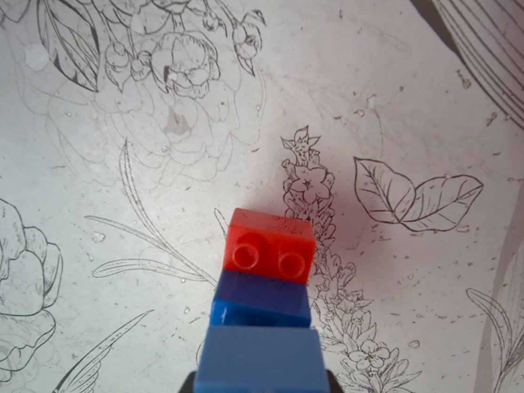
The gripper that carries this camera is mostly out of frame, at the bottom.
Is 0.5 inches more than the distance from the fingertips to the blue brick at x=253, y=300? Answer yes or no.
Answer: no
